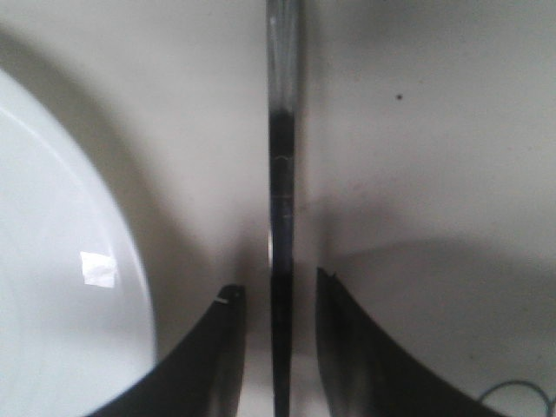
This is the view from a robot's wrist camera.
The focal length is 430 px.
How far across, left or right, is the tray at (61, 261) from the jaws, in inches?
To be in line with the tray at (61, 261), the fingertips should slide 2.5 in left.
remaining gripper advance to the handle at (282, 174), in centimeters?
The fingertips would draw even with the handle at (282, 174) after a forward move of 1.9 cm.
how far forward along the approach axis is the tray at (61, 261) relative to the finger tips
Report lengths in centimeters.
Along the gripper's pointing direction, the tray at (61, 261) lies ahead of the fingertips by 1.1 cm.
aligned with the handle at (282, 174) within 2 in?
Yep.
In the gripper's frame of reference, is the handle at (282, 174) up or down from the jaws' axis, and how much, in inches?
In the gripper's frame, the vertical correction needed to align with the handle at (282, 174) is 1.4 in up.
